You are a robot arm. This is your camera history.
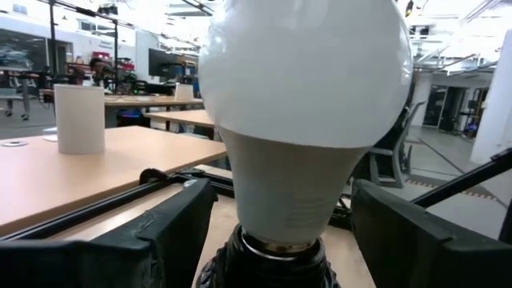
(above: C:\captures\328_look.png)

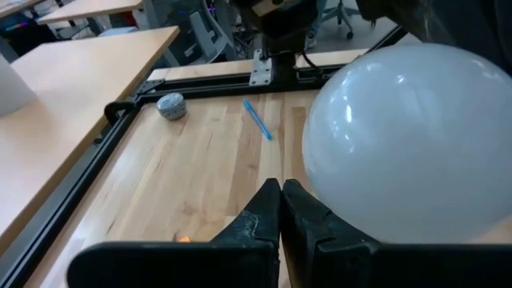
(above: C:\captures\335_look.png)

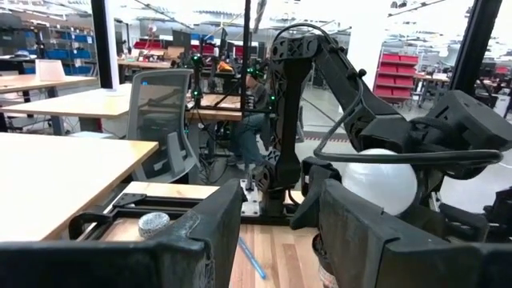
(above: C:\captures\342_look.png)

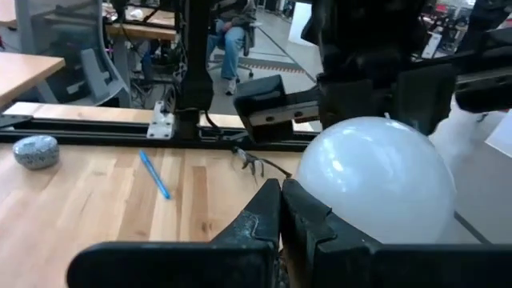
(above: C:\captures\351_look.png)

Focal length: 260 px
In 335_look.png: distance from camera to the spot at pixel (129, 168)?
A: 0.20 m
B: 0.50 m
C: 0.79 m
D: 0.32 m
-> B: 0.50 m
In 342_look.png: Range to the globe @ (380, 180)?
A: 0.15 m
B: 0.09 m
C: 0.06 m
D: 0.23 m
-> D: 0.23 m
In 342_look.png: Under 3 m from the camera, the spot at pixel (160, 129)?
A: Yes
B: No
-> A: Yes
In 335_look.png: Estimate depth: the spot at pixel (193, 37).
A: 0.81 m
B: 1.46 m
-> B: 1.46 m
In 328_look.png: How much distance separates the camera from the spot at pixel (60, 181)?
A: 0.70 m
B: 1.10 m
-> A: 0.70 m
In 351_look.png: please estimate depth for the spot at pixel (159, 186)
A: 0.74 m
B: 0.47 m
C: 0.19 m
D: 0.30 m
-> B: 0.47 m
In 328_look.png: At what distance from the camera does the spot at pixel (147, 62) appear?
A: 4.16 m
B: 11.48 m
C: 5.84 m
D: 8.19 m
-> A: 4.16 m
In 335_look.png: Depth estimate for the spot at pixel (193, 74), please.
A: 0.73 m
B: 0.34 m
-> A: 0.73 m
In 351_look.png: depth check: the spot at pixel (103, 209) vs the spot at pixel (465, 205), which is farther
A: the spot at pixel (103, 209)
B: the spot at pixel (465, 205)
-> B: the spot at pixel (465, 205)
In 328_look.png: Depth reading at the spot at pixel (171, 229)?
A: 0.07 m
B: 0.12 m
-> A: 0.07 m
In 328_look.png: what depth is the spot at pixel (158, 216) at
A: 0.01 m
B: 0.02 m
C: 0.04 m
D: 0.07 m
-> D: 0.07 m
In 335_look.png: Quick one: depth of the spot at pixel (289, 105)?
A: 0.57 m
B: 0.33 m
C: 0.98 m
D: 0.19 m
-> A: 0.57 m
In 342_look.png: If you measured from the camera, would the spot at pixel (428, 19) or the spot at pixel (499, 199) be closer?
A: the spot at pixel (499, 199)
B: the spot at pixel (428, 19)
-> A: the spot at pixel (499, 199)
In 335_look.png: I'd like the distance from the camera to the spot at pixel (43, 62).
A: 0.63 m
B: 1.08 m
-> B: 1.08 m
